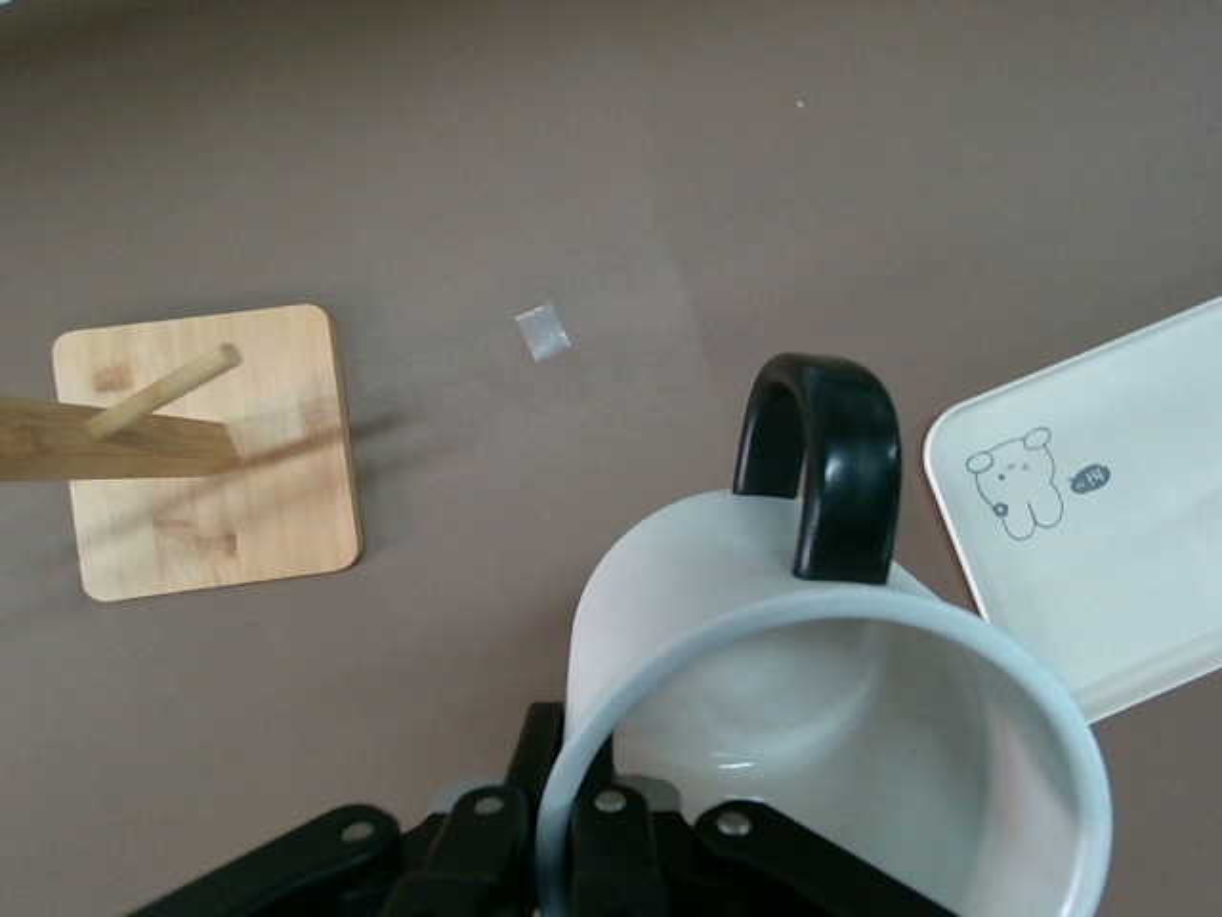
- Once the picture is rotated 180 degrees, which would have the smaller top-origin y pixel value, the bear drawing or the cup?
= the cup
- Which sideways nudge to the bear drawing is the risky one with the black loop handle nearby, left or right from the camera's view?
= left
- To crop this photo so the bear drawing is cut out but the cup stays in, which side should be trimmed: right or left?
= right
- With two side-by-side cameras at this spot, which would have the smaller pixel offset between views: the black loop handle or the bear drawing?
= the bear drawing
